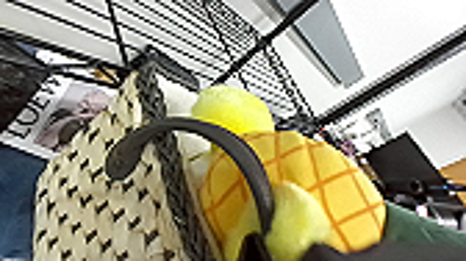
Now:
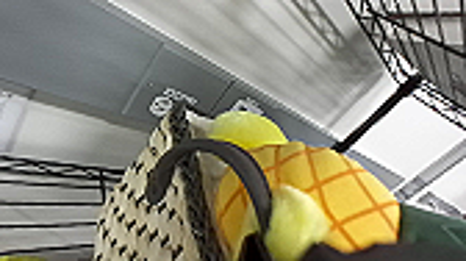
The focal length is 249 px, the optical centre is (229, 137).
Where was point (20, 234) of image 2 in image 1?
out of view
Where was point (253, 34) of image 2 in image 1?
out of view
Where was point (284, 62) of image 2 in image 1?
out of view
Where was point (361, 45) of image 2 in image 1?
out of view
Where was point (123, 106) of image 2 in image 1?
out of view
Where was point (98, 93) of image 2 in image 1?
out of view
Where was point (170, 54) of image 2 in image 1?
out of view
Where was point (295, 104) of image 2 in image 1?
out of view
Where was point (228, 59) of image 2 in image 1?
out of view
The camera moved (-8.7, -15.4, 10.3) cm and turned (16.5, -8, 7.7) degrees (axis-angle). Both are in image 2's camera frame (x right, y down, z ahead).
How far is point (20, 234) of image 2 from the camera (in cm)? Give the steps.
In image 1: out of view, so can't triangulate
Depth by eye: about 46.4 cm
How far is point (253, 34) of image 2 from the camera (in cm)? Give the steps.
In image 1: out of view, so can't triangulate
Depth by eye: about 41.7 cm
